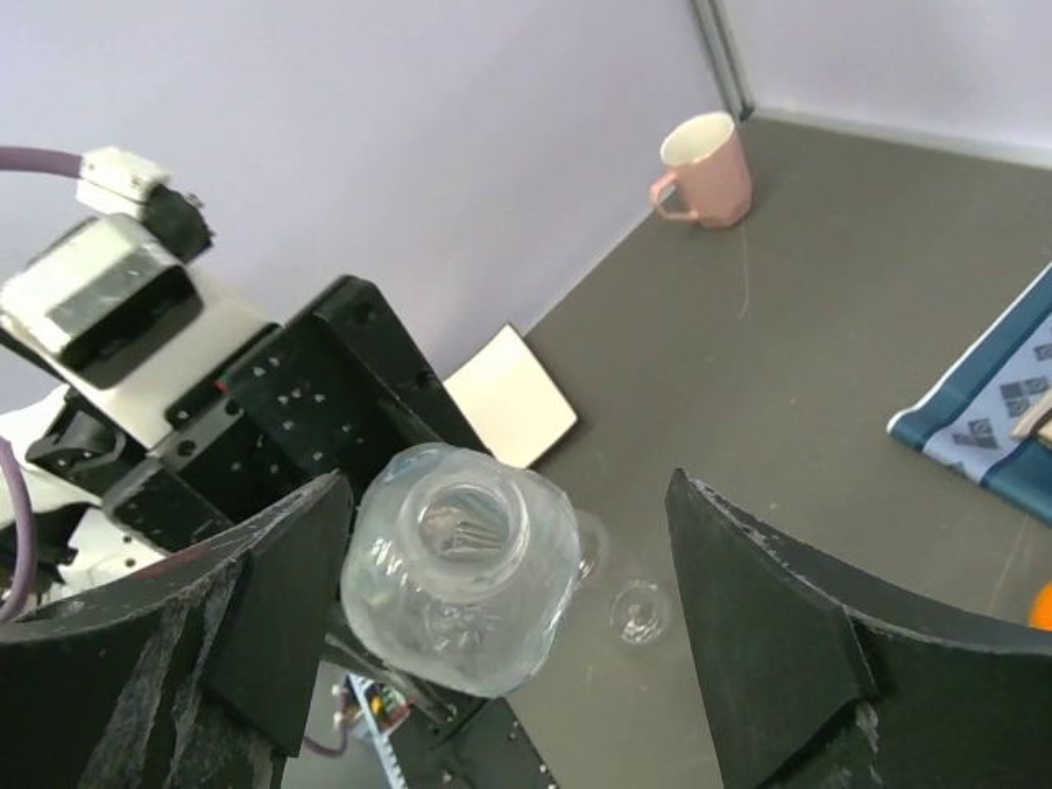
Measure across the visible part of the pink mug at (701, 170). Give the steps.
Real size ≈ 11.9 cm
Edges: (701, 115), (701, 224)
Size in the image = 224 - 115 = 109 px
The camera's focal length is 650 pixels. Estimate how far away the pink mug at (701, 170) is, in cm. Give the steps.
Depth = focal length * real size / size in the image = 650 * 11.9 / 109 = 71.0 cm
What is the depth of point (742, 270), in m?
0.718
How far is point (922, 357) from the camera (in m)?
0.555
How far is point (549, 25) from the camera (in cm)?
73.4
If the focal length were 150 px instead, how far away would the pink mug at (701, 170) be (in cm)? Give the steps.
Depth = focal length * real size / size in the image = 150 * 11.9 / 109 = 16.4 cm
